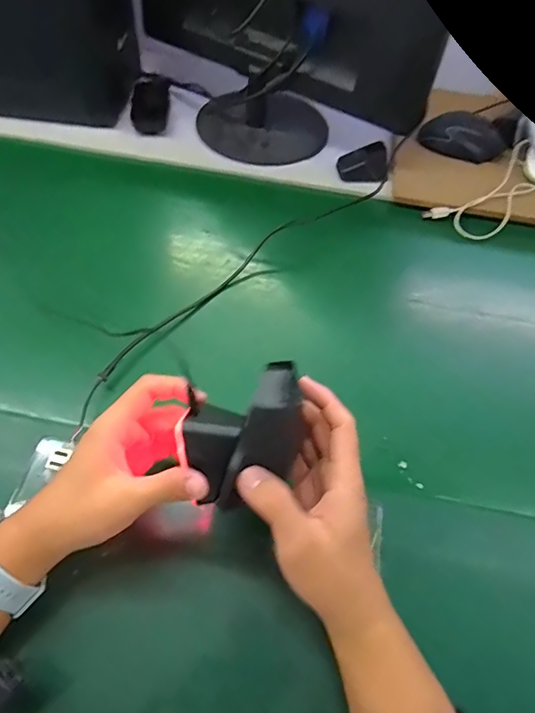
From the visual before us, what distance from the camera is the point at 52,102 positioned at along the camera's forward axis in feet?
2.454

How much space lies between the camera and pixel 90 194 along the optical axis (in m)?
0.626

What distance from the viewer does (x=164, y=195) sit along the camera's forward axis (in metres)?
0.628

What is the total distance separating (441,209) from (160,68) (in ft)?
1.656

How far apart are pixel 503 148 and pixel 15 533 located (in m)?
0.746

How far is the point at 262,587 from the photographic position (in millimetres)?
395

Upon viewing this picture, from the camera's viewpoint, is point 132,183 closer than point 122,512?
No

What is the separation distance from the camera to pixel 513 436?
0.544 m

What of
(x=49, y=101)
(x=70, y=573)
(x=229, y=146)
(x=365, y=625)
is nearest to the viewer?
(x=365, y=625)

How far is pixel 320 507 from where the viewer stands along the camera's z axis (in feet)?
1.024

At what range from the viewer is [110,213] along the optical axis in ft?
2.036

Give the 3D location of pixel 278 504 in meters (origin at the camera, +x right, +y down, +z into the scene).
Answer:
(0.007, 0.092, 0.297)

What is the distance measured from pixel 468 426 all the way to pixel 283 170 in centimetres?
40.9

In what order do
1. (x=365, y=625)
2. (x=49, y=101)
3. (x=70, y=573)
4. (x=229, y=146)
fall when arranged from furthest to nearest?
(x=49, y=101) → (x=229, y=146) → (x=70, y=573) → (x=365, y=625)

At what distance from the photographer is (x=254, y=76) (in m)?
0.627

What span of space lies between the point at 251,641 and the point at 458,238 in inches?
20.01

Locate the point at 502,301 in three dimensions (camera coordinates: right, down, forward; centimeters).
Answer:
(28.0, -6.5, 56.9)

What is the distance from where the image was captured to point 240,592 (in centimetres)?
39.6

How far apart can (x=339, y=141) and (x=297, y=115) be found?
0.076 metres

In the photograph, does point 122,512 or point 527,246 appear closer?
point 122,512

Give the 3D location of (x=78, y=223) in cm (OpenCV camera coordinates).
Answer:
(-24.9, -17.5, 63.0)

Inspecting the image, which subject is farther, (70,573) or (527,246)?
(527,246)

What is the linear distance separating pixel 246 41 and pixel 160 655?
684 mm
